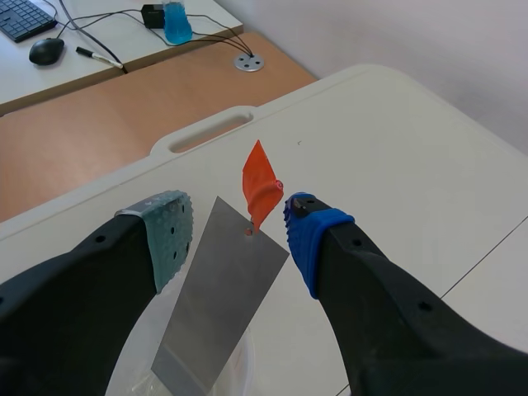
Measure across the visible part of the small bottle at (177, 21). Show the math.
Real span ≈ 5.8 cm
Edges: (164, 22), (188, 21)
Span in pixels = √((188 − 164)² + (22 − 21)²) = 24 px
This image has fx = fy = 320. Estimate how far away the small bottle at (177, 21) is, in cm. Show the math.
Depth = focal length × real span ÷ span in pixels = 320 × 5.8 ÷ 24 = 77.3 cm
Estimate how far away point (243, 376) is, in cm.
23.0
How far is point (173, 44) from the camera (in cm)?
80.1
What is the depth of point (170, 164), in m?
0.327
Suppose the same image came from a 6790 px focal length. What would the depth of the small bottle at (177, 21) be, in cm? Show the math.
Depth = focal length × real span ÷ span in pixels = 6790 × 5.8 ÷ 24 = 1640.9 cm
